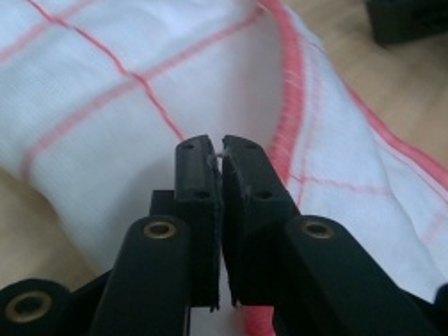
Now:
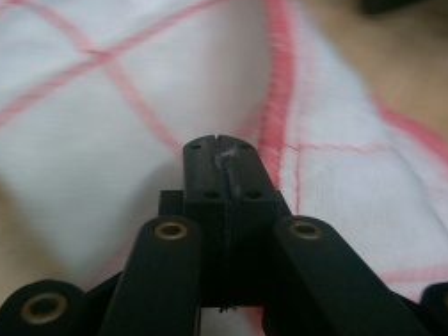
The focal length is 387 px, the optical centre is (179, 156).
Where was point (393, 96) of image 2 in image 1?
[400, 125]
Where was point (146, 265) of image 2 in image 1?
on the gripper
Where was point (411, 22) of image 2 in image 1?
[420, 51]
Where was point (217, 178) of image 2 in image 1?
on the gripper
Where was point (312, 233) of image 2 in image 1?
on the gripper
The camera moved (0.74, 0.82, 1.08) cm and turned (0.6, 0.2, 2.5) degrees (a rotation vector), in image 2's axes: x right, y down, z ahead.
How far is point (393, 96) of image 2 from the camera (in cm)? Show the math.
Match in image 1: (400, 125)
Lens distortion: small
Without the rotation = (400, 125) rotated by (-0.6, -0.2, -2.5) degrees = (397, 120)
Parallax in y = 120 − 96 = 24 px
Pixels from centre = 120 − 156 = -36 px
Depth = (focal length × move down − pixels from centre × move ahead) / parallax = (387 × 0.82 − (-36) × 1.08) / 24 = (317.34 − (-38.88)) / 24 = 356.22 / 24 = 14.8 cm
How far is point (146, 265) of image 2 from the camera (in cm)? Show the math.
Match in image 1: it moves with the camera, so can't triangulate
Depth by eye ≈ 6.3 cm
